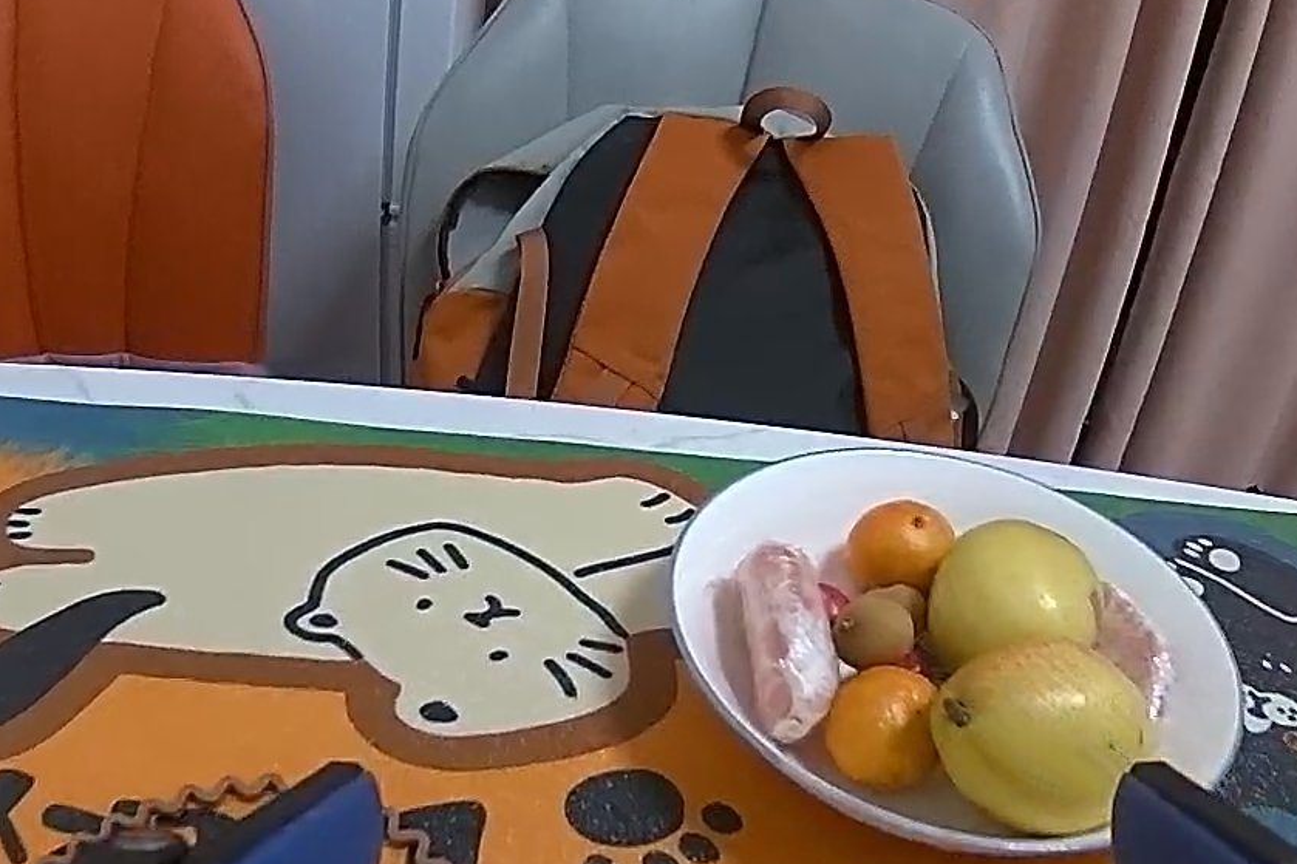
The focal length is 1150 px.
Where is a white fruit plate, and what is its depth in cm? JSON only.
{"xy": [810, 498], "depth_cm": 45.7}
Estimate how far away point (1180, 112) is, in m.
1.579
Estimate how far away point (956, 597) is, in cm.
39.4
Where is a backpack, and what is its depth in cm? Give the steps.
Position in the image: (648, 261)
Opposite edges: (439, 219), (935, 275)
Size in the image = sqrt((935 - 439)^2 + (275 - 219)^2) = 499 px
Real size ≈ 35.9 cm
Distance = focal length * real size / size in the image = 1150 * 35.9 / 499 = 82.7 cm
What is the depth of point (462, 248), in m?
0.792
